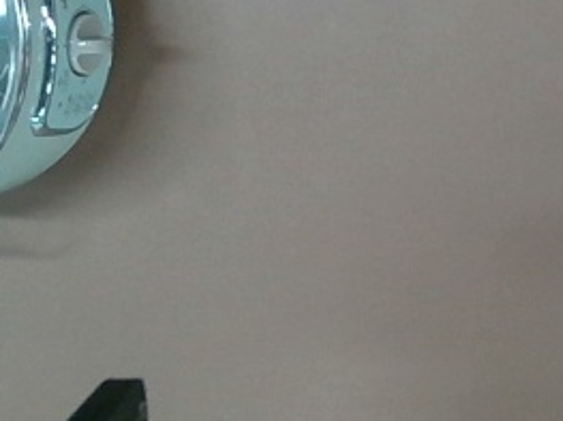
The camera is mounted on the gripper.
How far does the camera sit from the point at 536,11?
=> 0.561 m
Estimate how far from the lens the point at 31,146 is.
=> 0.562 m
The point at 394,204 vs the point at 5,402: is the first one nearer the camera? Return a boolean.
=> true
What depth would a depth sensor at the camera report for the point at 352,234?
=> 0.633 m
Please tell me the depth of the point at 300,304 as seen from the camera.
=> 0.656 m
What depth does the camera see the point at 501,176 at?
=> 0.597 m
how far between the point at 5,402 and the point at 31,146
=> 0.262 m
